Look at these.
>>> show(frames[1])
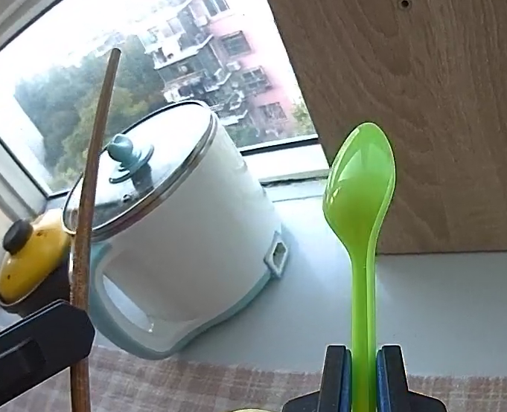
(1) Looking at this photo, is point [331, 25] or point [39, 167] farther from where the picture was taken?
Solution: point [39, 167]
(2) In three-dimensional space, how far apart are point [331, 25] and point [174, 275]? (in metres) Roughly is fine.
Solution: 0.23 m
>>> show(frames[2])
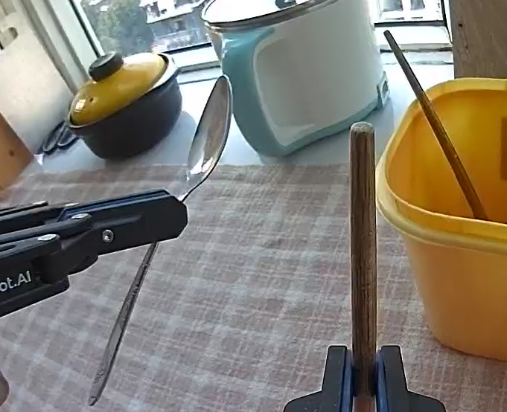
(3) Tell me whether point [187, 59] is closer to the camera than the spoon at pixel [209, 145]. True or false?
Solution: false
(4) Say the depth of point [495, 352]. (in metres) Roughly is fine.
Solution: 0.24 m
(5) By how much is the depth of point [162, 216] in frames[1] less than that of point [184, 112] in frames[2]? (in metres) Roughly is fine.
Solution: 0.29 m
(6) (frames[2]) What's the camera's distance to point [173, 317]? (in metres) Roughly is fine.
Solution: 0.38 m
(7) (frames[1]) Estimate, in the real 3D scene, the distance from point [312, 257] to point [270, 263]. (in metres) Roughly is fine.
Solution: 0.04 m
